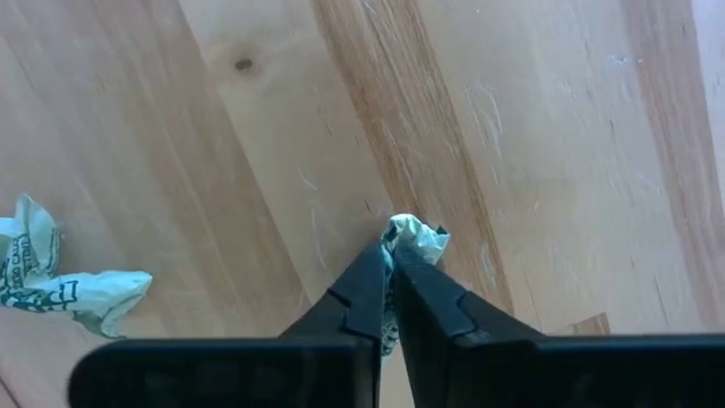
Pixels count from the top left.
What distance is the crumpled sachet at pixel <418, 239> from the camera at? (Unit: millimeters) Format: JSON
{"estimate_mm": 104}

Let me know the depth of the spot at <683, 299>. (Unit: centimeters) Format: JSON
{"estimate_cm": 11.7}

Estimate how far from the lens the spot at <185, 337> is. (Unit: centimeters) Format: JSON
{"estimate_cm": 10.9}

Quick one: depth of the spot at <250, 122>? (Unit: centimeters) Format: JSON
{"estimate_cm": 9.9}

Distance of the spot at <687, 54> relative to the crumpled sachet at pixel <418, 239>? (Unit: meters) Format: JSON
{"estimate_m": 0.091}

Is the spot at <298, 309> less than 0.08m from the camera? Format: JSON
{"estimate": false}

